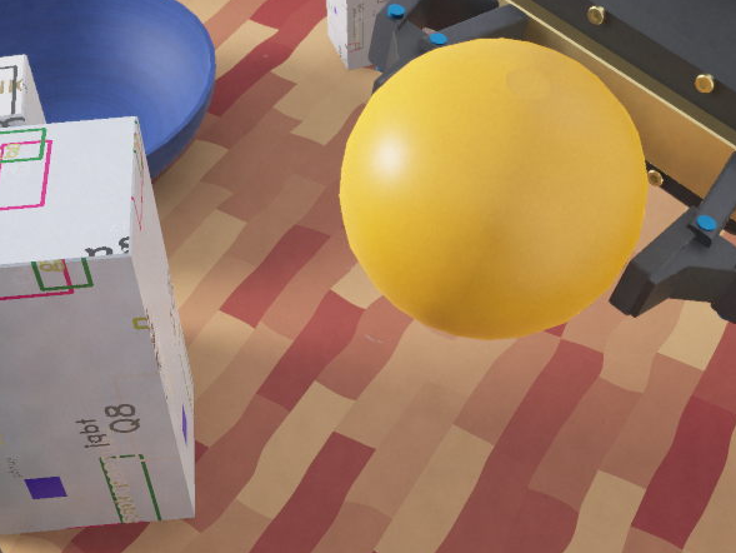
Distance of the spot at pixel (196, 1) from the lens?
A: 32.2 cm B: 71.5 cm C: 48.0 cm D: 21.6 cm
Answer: B
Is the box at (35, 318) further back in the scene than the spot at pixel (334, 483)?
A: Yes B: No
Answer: B
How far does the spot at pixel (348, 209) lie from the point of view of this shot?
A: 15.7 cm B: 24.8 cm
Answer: B
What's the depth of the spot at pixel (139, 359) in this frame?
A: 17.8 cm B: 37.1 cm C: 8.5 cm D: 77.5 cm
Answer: B
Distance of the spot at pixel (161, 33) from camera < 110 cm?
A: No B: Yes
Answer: B
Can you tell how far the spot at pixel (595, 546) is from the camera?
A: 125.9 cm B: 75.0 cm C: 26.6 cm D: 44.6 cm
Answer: D
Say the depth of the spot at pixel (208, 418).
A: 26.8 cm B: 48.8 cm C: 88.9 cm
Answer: B
